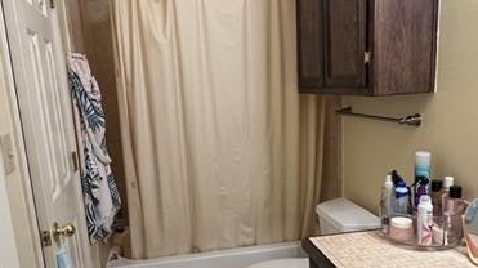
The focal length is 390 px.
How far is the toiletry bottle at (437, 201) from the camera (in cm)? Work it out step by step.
Endpoints: (437, 179), (436, 219)
Physical size ≈ 14.6 cm
Size in pixels = √((437 − 436)² + (219 − 179)²) = 40 px
Depth = focal length × physical size ÷ size in pixels = 390 × 14.6 ÷ 40 = 142.3 cm
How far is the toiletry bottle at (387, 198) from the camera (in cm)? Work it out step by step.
Endpoints: (387, 174), (385, 231)
Physical size ≈ 22.4 cm
Size in pixels = √((387 − 385)² + (231 − 174)²) = 57 px
Depth = focal length × physical size ÷ size in pixels = 390 × 22.4 ÷ 57 = 153.3 cm
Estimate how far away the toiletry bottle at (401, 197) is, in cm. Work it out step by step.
Endpoints: (402, 179), (402, 215)
Physical size ≈ 13.6 cm
Size in pixels = 215 − 179 = 36 px
Depth = focal length × physical size ÷ size in pixels = 390 × 13.6 ÷ 36 = 147.3 cm
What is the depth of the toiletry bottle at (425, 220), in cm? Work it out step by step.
Endpoints: (425, 194), (425, 246)
Physical size ≈ 18.1 cm
Size in pixels = 246 − 194 = 52 px
Depth = focal length × physical size ÷ size in pixels = 390 × 18.1 ÷ 52 = 135.8 cm
